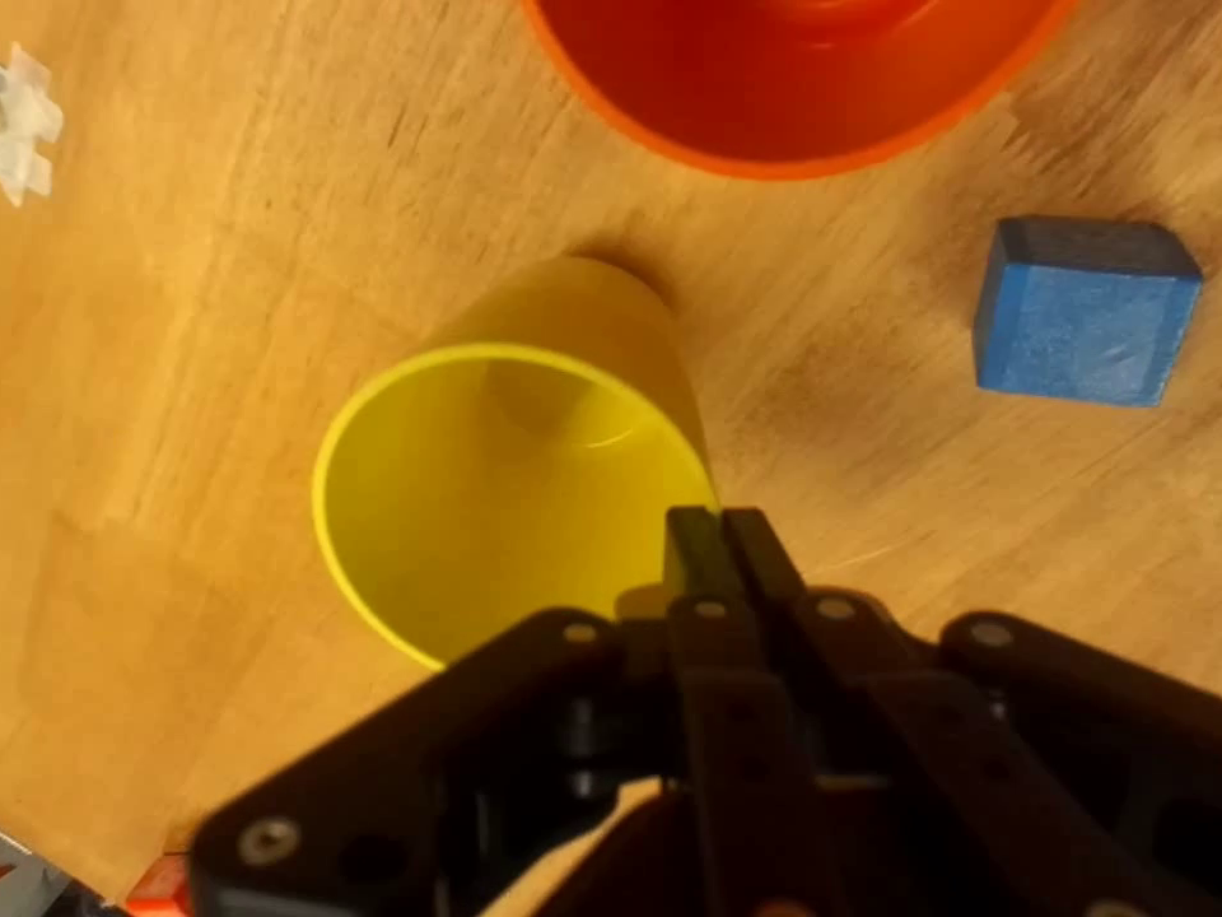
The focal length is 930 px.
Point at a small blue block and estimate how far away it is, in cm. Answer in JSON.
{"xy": [1090, 320], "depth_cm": 18.2}
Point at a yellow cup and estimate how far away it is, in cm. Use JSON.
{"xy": [491, 485], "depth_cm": 22.5}
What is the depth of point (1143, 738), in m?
0.103
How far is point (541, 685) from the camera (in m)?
0.110
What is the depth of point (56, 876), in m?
1.403
